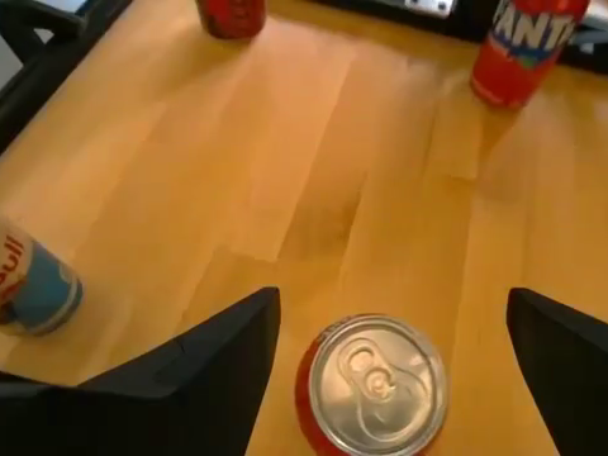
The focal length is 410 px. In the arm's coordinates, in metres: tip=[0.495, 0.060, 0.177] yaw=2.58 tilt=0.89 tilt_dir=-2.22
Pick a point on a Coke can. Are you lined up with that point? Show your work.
Coke can: pixel (371, 379)
Going straight down, the gripper lands at: (365, 358)
Gap right in the image ≈ 0.002 m
Gap up in the image ≈ -0.007 m
Image right, in the arm's axes = (cos(yaw), sin(yaw)) = (cos(2.58), sin(2.58)) = (-0.846, 0.533)
Image up, in the arm's axes = (-sin(yaw), cos(yaw)) = (-0.533, -0.846)
Move = gap right × image right + gap up × image up = 0.002 × (-0.846, 0.533) + (-0.007) × (-0.533, -0.846) = (0.002, 0.007) m
New position = tip + move = (0.495, 0.060) + (0.002, 0.007) = (0.497, 0.067) m
Length of the move = √(0.002² + 0.007²) = 0.007 m
Lined up (within 0.02 m)? 0.007 < 0.02, so yes
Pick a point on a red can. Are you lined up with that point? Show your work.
Red can: pixel (535, 24)
Going straight down, the gripper lands at: (365, 358)
Gap right in the image ≈ 0.143 m
Gap up in the image ≈ 0.267 m
Image right, in the arm's axes = (cos(yaw), sin(yaw)) = (cos(2.58), sin(2.58)) = (-0.846, 0.533)
Image up, in the arm's axes = (-sin(yaw), cos(yaw)) = (-0.533, -0.846)
Move = gap right × image right + gap up × image up = 0.143 × (-0.846, 0.533) + 0.267 × (-0.533, -0.846) = (-0.263, -0.150) m
New position = tip + move = (0.495, 0.060) + (-0.263, -0.150) = (0.232, -0.090) m
Length of the move = √((-0.263)² + (-0.150)²) = 0.303 m
Lined up (within 0.02 m)? 0.303 ≥ 0.02, so no
